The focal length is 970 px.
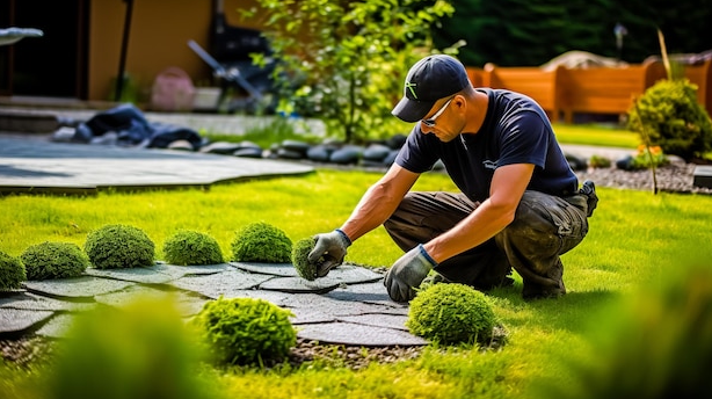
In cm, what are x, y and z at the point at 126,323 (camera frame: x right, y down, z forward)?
(-28, 15, 117)

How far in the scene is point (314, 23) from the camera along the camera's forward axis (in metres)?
11.0

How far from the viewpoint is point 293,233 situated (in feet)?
19.7

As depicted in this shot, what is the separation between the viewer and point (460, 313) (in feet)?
11.4

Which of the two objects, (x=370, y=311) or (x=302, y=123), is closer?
(x=370, y=311)

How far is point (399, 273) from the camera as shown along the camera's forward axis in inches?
158

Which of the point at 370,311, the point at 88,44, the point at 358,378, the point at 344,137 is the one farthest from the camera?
the point at 88,44

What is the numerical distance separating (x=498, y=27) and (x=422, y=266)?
27528mm

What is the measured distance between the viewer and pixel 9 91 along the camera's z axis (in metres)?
15.7

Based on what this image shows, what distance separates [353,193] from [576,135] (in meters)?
10.2

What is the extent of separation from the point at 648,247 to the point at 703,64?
12.3m

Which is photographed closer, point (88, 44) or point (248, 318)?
point (248, 318)

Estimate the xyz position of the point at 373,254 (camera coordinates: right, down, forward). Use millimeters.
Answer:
(101, 310, 5465)

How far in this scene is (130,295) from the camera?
395 cm

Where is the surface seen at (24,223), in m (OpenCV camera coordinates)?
(-1.96, 0.14, 5.75)

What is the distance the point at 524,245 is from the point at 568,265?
115 cm

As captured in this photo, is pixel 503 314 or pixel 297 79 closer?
pixel 503 314

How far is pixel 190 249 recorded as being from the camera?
15.5ft

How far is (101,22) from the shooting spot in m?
17.3

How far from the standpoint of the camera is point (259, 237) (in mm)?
4887

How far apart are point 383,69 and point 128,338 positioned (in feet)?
31.9

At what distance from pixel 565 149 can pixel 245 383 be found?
379 inches

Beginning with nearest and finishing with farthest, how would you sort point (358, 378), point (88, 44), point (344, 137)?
point (358, 378) < point (344, 137) < point (88, 44)
